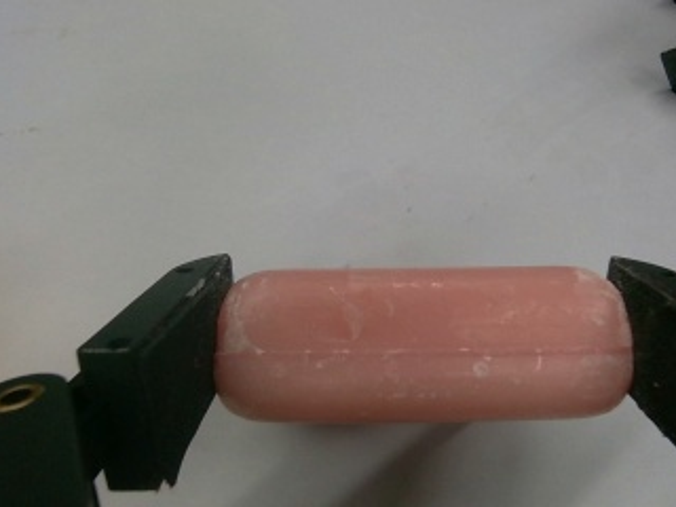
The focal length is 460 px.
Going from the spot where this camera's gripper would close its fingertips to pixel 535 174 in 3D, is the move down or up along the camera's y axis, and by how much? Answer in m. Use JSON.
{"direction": "up", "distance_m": 0.040}

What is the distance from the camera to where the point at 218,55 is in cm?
22.9

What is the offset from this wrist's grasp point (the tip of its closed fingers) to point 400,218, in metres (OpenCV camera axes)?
(0.006, -0.021, 0.062)

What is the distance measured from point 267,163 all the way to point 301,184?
0.02m

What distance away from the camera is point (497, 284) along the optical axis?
0.08m

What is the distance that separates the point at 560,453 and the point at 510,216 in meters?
0.09

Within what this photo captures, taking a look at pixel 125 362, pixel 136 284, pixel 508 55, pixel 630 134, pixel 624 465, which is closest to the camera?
pixel 125 362

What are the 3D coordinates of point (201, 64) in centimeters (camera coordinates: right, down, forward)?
(-6.5, -9.1, 22.6)

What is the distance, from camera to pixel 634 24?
0.765ft

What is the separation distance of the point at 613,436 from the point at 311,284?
0.11 m

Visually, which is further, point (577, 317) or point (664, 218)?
point (664, 218)

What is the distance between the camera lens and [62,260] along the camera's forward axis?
172mm

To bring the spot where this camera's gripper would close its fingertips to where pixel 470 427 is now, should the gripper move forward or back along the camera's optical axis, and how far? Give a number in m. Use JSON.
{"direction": "forward", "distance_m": 0.022}

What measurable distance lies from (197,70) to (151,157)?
5.6 centimetres

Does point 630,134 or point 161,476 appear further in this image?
point 630,134

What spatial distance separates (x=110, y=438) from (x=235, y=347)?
0.02 metres

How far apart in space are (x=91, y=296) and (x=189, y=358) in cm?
10.6

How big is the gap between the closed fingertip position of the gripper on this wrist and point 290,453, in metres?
0.06

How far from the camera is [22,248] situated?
0.17 m

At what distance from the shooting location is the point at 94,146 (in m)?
0.20

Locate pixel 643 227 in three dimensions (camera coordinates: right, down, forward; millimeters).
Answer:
(118, -10, 168)

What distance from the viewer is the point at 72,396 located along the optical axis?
66 mm

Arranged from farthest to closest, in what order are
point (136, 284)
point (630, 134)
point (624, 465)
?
point (630, 134)
point (136, 284)
point (624, 465)

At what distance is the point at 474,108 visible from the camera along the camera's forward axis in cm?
20.4

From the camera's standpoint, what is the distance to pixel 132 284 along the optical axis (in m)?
0.17

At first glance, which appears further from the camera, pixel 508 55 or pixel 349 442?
pixel 508 55

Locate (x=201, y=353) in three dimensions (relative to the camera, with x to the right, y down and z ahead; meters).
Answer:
(-0.023, 0.017, 0.081)
